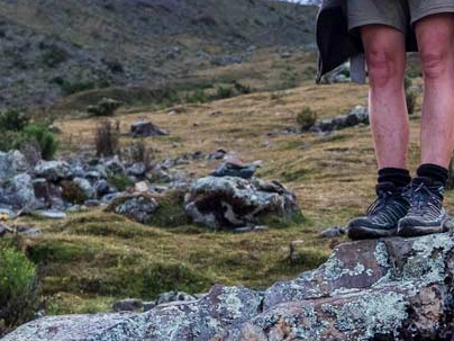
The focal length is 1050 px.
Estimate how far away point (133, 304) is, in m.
6.262
